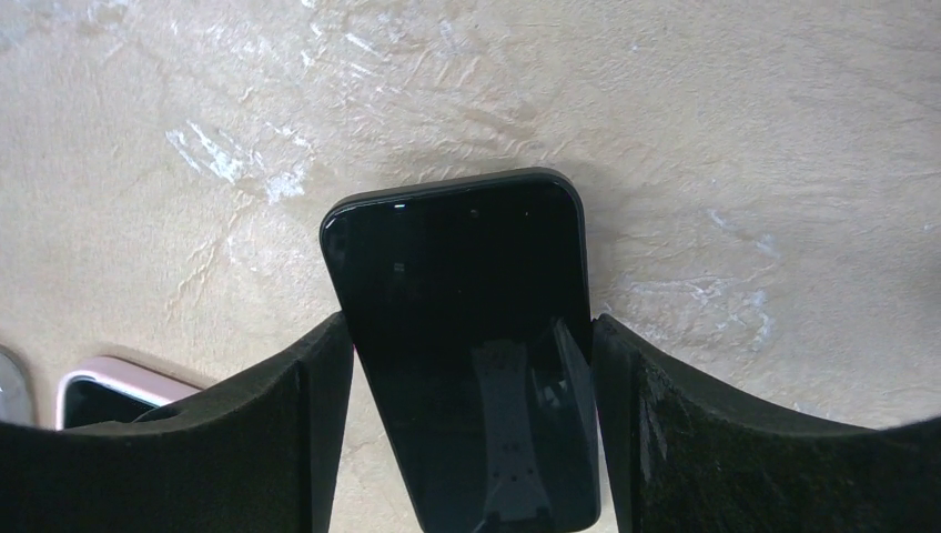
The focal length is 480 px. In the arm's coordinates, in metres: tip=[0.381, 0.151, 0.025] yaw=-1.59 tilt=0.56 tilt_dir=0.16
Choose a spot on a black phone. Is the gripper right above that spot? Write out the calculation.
Black phone: pixel (473, 334)
Where the gripper would land: (474, 323)
Gap right in the image ≈ 0.001 m
Gap up in the image ≈ 0.002 m
Image right, in the arm's axes = (cos(yaw), sin(yaw)) = (cos(-1.59), sin(-1.59)) = (-0.019, -1.000)
Image up, in the arm's axes = (-sin(yaw), cos(yaw)) = (1.000, -0.019)
Move = gap right × image right + gap up × image up = 0.001 × (-0.019, -1.000) + 0.002 × (1.000, -0.019) = (0.002, -0.001) m
Goal = tip + move = (0.381, 0.151) + (0.002, -0.001) = (0.383, 0.150) m
Distance to move = √(0.002² + (-0.001)²) = 0.002 m
Lined up (within 0.02 m)? 0.002 < 0.02, so yes
